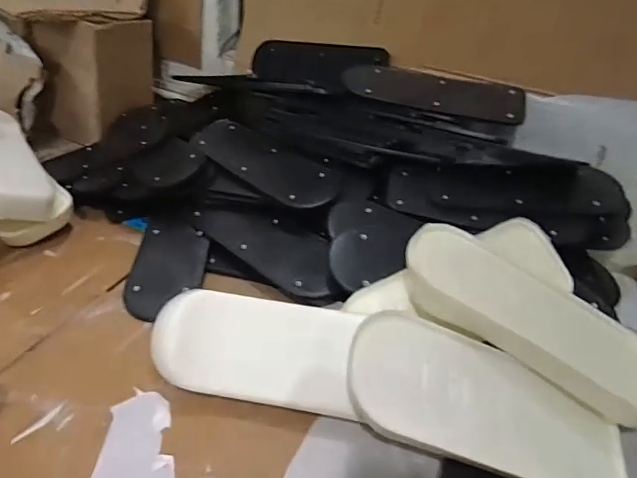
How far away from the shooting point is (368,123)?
1.05 metres

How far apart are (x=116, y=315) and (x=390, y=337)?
52.1 centimetres

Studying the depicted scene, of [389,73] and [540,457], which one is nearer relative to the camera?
[540,457]

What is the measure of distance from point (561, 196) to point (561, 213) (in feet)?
0.11

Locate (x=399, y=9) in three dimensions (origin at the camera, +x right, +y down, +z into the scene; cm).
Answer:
(20.6, -58.9, 111.7)

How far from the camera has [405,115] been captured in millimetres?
1022

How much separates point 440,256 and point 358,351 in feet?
0.68

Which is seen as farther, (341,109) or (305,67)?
(305,67)

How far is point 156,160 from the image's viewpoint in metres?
1.05

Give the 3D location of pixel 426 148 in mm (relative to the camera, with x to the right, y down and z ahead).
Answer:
(247, -210, 1024)

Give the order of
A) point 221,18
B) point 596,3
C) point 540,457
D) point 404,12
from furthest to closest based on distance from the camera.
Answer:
point 221,18 → point 404,12 → point 596,3 → point 540,457

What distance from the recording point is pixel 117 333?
2.625 feet

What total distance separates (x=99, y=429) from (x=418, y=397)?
46.8 centimetres

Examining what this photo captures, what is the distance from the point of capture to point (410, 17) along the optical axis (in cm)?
112.2

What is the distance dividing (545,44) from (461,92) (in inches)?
8.50

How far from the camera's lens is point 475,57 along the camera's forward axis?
43.00 inches

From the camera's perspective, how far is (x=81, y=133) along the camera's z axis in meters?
1.25

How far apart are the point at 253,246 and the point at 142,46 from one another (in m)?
0.77

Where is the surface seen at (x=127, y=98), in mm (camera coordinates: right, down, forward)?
(-573, -421, 1292)

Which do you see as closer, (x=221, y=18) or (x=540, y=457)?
(x=540, y=457)

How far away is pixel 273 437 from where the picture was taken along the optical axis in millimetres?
681

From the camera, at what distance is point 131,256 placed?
936mm

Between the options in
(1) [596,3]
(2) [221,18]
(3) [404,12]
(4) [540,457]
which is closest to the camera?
(4) [540,457]
